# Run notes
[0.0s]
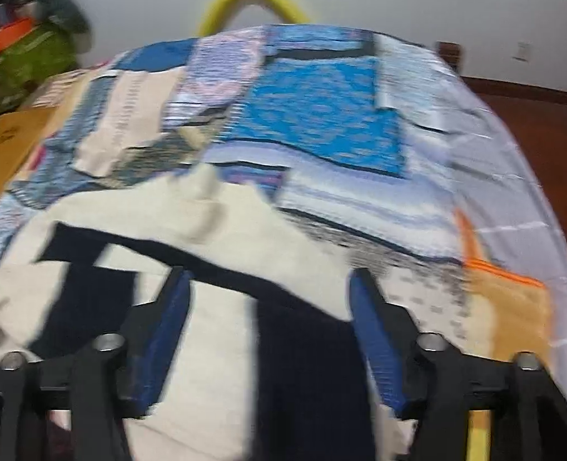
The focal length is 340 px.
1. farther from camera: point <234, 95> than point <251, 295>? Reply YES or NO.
YES
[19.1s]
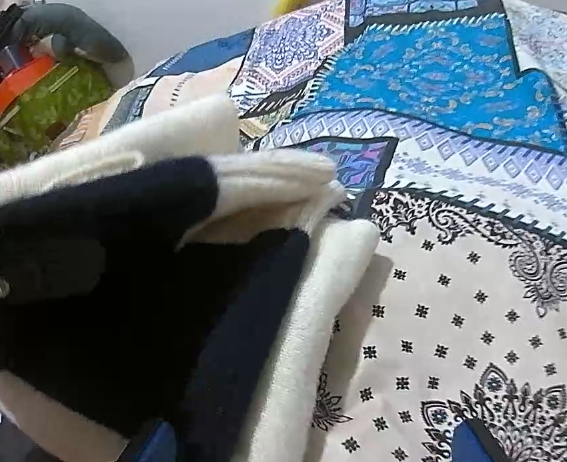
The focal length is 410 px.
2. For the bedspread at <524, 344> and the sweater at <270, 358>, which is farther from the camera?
The bedspread
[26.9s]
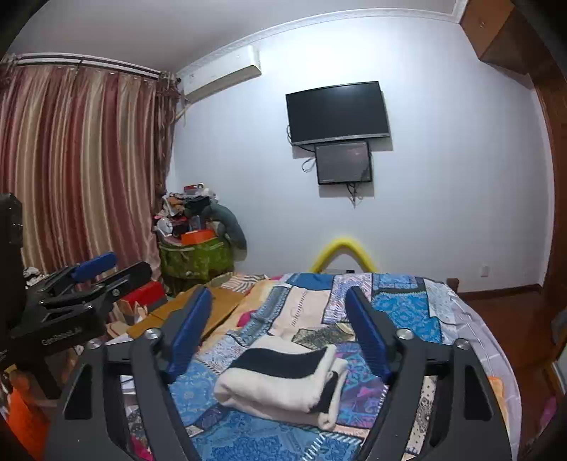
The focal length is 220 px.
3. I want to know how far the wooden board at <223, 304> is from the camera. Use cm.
92.9 cm
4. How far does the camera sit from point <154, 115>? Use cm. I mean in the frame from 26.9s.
175.1 cm
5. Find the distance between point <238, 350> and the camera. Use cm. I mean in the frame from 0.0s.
24.2 cm
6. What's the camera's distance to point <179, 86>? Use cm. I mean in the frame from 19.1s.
63.6 cm
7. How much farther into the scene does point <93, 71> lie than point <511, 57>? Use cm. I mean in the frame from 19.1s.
120.4 cm
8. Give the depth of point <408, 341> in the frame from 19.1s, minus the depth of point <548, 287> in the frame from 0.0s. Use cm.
-14.6 cm
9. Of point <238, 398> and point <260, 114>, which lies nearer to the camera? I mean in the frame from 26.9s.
Point <238, 398>
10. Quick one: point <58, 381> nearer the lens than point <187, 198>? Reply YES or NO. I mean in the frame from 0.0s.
YES
